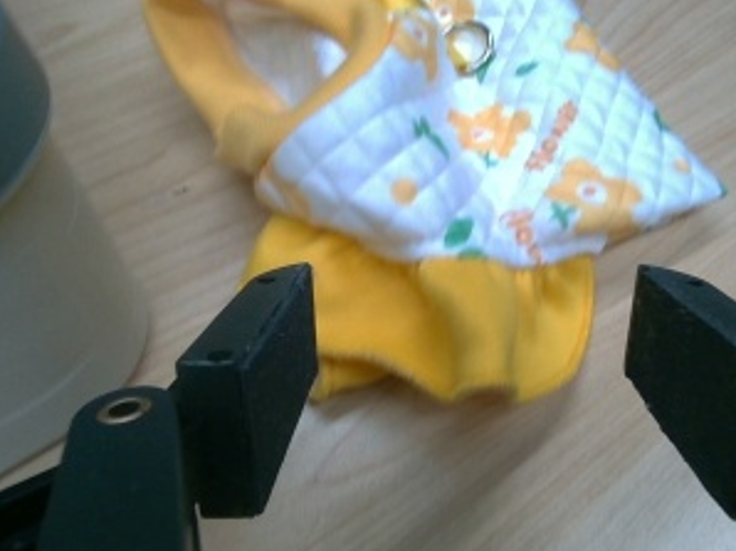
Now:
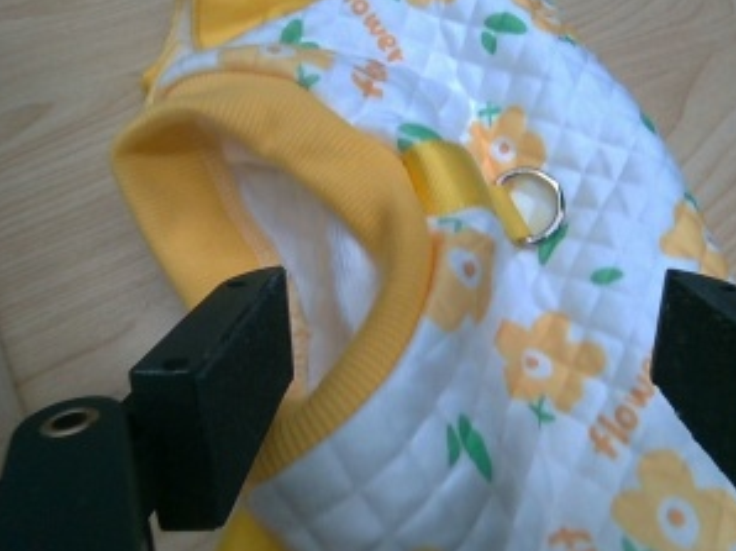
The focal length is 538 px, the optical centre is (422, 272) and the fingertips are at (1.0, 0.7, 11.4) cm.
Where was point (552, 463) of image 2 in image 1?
[500, 185]
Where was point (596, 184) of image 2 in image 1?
[514, 21]
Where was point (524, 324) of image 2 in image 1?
[470, 115]
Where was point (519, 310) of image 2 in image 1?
[466, 107]
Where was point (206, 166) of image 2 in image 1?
[215, 32]
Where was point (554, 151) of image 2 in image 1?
[481, 6]
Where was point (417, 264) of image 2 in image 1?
[379, 34]
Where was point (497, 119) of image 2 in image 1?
out of view
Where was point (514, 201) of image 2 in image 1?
[456, 47]
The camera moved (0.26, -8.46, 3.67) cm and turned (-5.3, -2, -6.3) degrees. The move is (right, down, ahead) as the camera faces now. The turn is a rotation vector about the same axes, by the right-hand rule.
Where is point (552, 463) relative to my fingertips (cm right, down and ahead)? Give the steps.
Match in image 1: (500, 185)
Lens distortion: small
Without the rotation = (500, 185) rotated by (5.3, 2, 6.3) degrees = (533, 143)
Shift in y = 143 - 463 = -320 px
Pixels from centre = 143 - 272 = -129 px
Depth = (focal length * move down - pixels from centre * move ahead) / shift = (538 * (-8.46) - (-129) * 3.67) / (-320) = (-4551.48 - (-473.43)) / (-320) = -4078.05 / (-320) = 12.7 cm
Right of the camera = (x - centre x) * depth / focal length = (552 - 422) * 12.7 / 538 = 3.1 cm
Down from the camera = (y - centre y) * depth / focal length = (463 - 272) * 12.7 / 538 = 4.5 cm
From the fingertips = (right, down, depth) - fingertips = (3.1, 4.5, 12.7) - (1.0, 0.7, 11.4) = (2.1, 3.8, 1.3) cm
Between the fingers? no
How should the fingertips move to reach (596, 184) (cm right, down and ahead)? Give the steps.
Match in image 1: (514, 21)
Lens distortion: small
Without the rotation = (514, 21) rotated by (5.3, 2, 6.3) degrees = (570, -31)
Shift in y = -31 - 184 = -215 px
Pixels from centre = -31 - 272 = -303 px
Depth = (focal length * move down - pixels from centre * move ahead) / shift = (538 * (-8.46) - (-303) * 3.67) / (-215) = (-4551.48 - (-1112.01)) / (-215) = -3439.47 / (-215) = 16.0 cm
Right of the camera = (x - centre x) * depth / focal length = (596 - 422) * 16.0 / 538 = 5.2 cm
Down from the camera = (y - centre y) * depth / focal length = (184 - 272) * 16.0 / 538 = -2.6 cm
From the fingertips = (right, down, depth) - fingertips = (5.2, -2.6, 16.0) - (1.0, 0.7, 11.4) = (4.2, -3.3, 4.6) cm
Between the fingers? no
